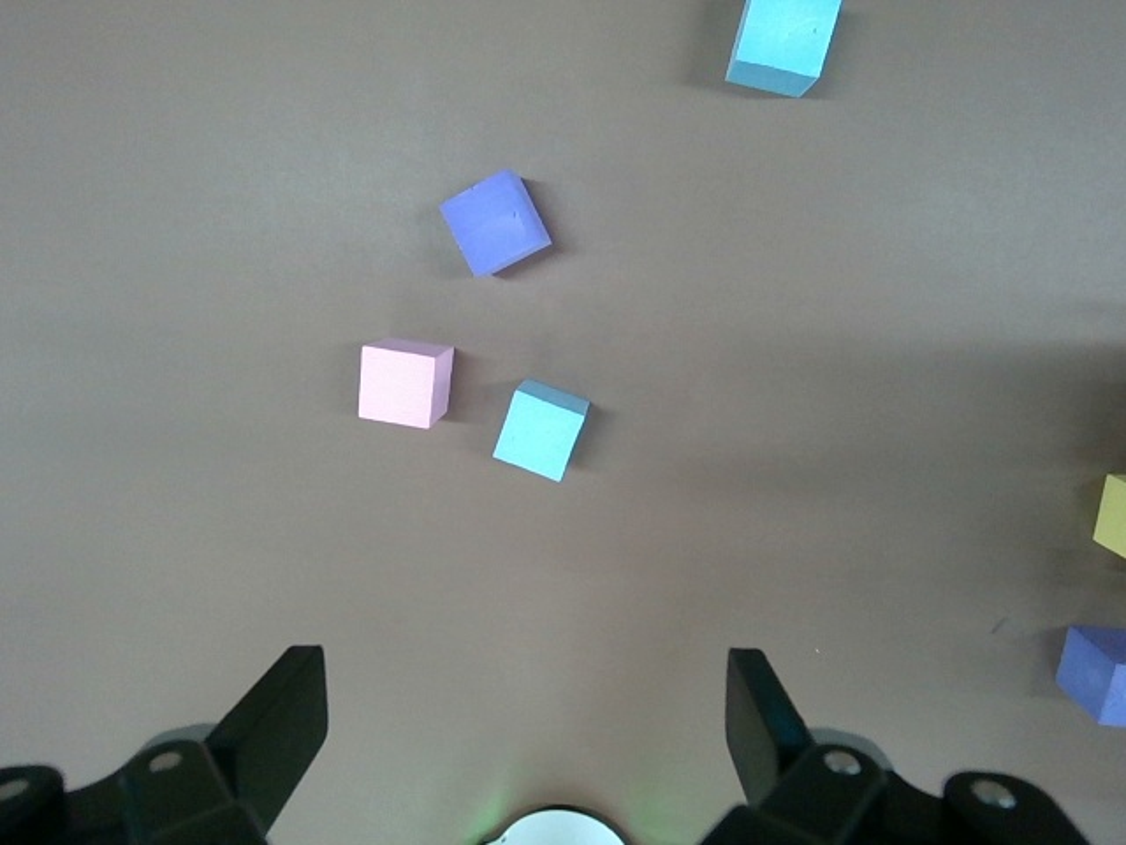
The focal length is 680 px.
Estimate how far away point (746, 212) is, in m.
0.553
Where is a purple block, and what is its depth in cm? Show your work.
Location: (495, 220)
Edge pixels: (476, 185), (514, 262)
Size in pixels = sqrt((514 - 476)^2 + (262 - 185)^2) = 86 px
Actual size ≈ 6.3 cm
Depth = focal length * actual size / size in pixels = 680 * 6.3 / 86 = 49.8 cm
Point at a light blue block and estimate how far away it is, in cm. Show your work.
Location: (783, 36)
Edge pixels: (739, 30), (826, 51)
Size in pixels = sqrt((826 - 739)^2 + (51 - 30)^2) = 89 px
Actual size ≈ 6.2 cm
Depth = focal length * actual size / size in pixels = 680 * 6.2 / 89 = 47.4 cm
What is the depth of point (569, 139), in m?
0.552
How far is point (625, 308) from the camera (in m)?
0.581
